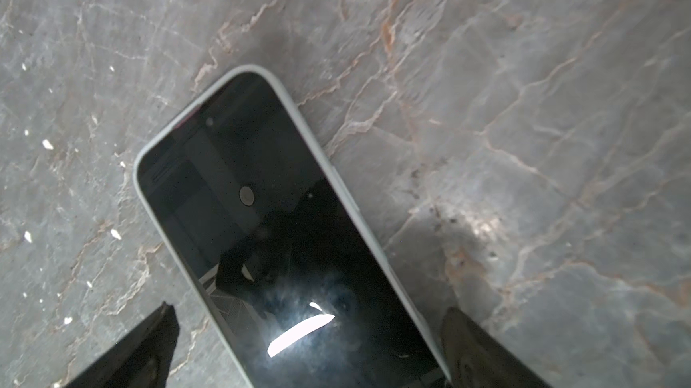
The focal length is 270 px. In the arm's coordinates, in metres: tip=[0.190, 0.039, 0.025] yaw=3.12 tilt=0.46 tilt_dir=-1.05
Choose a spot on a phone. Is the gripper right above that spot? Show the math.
Phone: at (255, 213)
Where the gripper would land: (314, 299)
Offset right in the picture ≈ -0.024 m
Offset up in the picture ≈ 0.031 m
Picture right, in the arm's axes = (cos(yaw), sin(yaw)) = (cos(3.12), sin(3.12)) = (-1.000, 0.022)
Picture up, in the arm's axes = (-sin(yaw), cos(yaw)) = (-0.022, -1.000)
Move = offset right * picture right + offset up * picture up = -0.024 * (-1.000, 0.022) + 0.031 * (-0.022, -1.000) = (0.023, -0.032) m
Goal = tip + move = (0.190, 0.039) + (0.023, -0.032) = (0.213, 0.007) m
Length of the move = sqrt(0.023^2 + (-0.032)^2) = 0.039 m
Lined up (within 0.02 m)? 0.039 >= 0.02, so no
